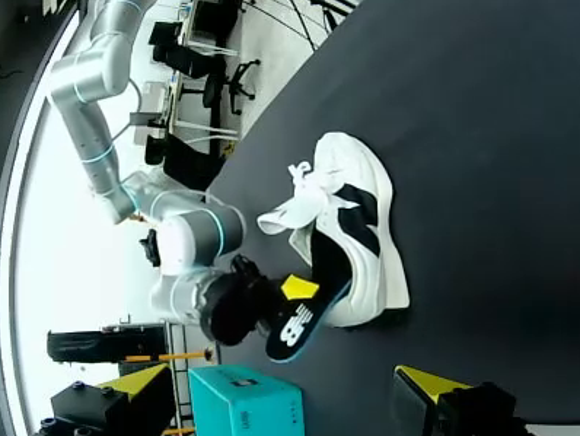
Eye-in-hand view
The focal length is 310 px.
Which one's nearer, the sneaker seen at (353, 226) or pixel (229, 353)?
The sneaker seen at (353, 226).

What's the depth to pixel (443, 37)?
0.33 m.

Could you estimate how far pixel (241, 133) is from the camera?
3.25 m.

Find the distance between pixel (263, 234) and the camera.
0.76 m.

